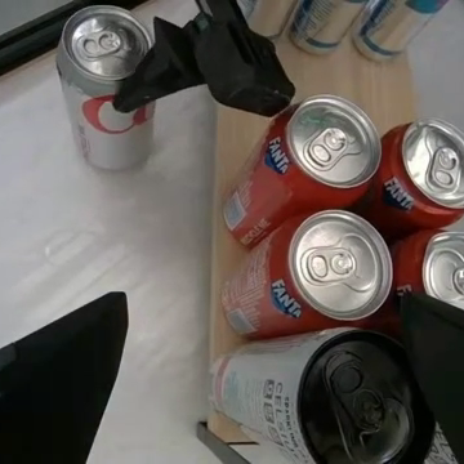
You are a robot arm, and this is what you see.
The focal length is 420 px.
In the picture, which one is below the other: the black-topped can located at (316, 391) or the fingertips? the black-topped can located at (316, 391)
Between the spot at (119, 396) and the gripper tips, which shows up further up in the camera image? the gripper tips
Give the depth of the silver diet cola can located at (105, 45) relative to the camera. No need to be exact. roughly 0.25 metres
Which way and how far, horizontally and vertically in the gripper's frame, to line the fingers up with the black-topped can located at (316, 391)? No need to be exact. 0.02 metres to the right and 0.05 metres down
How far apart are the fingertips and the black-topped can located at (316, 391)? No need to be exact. roughly 0.06 metres
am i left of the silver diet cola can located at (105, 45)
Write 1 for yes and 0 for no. 0
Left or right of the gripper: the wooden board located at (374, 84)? right
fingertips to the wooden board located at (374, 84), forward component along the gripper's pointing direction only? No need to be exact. roughly 0.33 metres
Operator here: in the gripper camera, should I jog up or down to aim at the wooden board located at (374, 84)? up
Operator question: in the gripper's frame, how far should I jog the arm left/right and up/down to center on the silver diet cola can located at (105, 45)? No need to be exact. 0.08 metres to the left and 0.08 metres up
